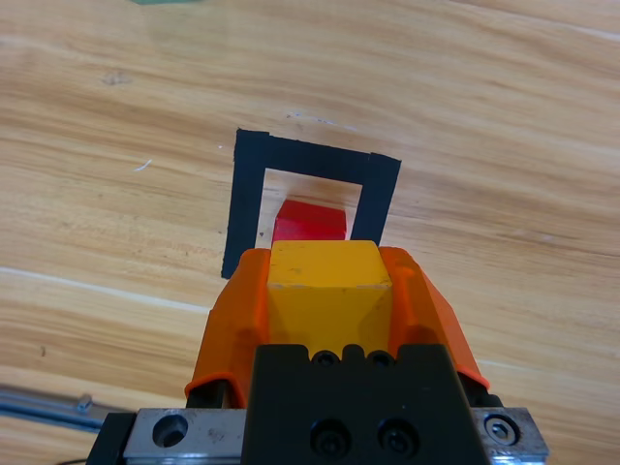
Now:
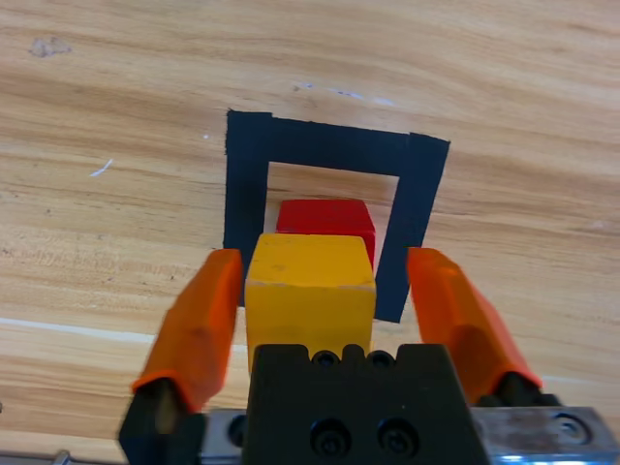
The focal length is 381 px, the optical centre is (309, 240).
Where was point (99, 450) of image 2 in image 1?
[114, 397]
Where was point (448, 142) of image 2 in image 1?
[399, 161]
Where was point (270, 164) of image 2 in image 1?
[266, 170]
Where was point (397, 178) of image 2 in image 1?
[361, 186]
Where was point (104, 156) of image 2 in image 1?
[145, 157]
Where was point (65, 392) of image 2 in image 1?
[94, 344]
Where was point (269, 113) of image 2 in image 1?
[267, 132]
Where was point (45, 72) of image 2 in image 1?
[111, 95]
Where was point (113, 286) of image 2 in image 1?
[141, 257]
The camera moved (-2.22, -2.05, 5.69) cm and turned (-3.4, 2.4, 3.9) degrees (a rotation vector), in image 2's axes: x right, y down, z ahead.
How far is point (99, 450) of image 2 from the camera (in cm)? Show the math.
Match in image 1: (114, 397)
Lens distortion: small
Corrected for the turn = (114, 397) rotated by (3.4, -2.4, -3.9) degrees = (109, 388)
Parallax in y = 388 − 450 = -62 px
Pixels from centre = 388 − 240 = 148 px
Depth = (focal length × move down − pixels from centre × move ahead) / parallax = (381 × (-2.05) − 148 × 5.69) / (-62) = (-781.05 − 842.12) / (-62) = -1623.17 / (-62) = 26.2 cm
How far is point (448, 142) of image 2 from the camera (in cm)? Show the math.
Match in image 1: (399, 161)
Lens distortion: small
Corrected for the turn = (399, 161) rotated by (3.4, -2.4, -3.9) degrees = (377, 132)
Parallax in x = 377 − 448 = -71 px
Pixels from centre = 377 − 309 = 68 px
Depth = (focal length × move right − pixels from centre × move ahead) / parallax = (381 × (-2.22) − 68 × 5.69) / (-71) = (-845.82 − 386.92) / (-71) = -1232.74 / (-71) = 17.4 cm
